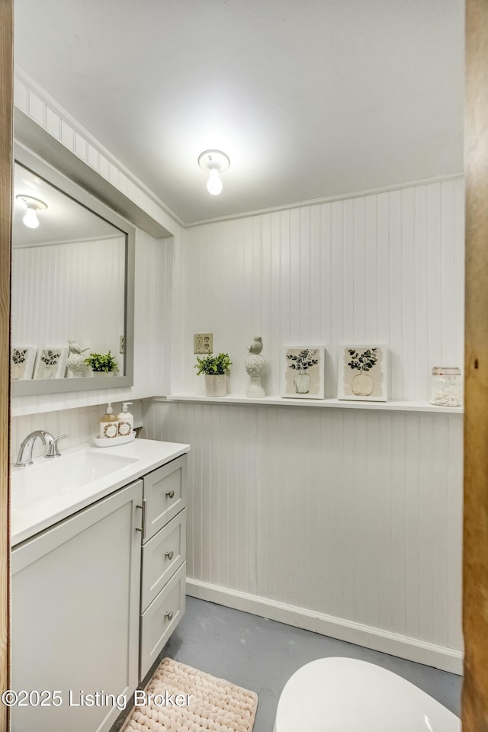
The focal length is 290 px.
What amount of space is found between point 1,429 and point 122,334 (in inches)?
47.9

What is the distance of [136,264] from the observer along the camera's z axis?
65.7 inches

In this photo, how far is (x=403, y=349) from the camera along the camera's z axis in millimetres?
1456

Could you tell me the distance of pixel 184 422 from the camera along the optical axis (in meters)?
1.78

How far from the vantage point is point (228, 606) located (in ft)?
5.41

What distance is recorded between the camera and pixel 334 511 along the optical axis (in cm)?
148

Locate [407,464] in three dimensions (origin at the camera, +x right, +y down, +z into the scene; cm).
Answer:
(77, 46, 138)

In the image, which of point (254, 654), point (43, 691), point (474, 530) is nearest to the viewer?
point (474, 530)

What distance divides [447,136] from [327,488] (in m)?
1.61

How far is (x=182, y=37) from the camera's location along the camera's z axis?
0.83 metres

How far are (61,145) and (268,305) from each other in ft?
3.69

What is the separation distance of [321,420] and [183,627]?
1279mm

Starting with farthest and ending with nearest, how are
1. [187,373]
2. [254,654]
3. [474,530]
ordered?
[187,373] → [254,654] → [474,530]

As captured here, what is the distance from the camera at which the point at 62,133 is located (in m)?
1.09

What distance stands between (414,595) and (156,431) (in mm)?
1573

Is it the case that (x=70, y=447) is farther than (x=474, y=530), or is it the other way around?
(x=70, y=447)

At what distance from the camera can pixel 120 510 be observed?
1.05 m

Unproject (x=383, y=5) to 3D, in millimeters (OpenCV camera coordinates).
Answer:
(357, -923, 751)

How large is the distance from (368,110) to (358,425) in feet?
4.19

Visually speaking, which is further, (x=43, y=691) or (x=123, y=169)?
(x=123, y=169)

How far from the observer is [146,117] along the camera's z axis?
109 cm

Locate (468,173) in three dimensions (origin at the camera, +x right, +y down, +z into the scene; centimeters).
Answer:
(25, -21, 32)

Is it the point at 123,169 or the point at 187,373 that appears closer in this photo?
the point at 123,169
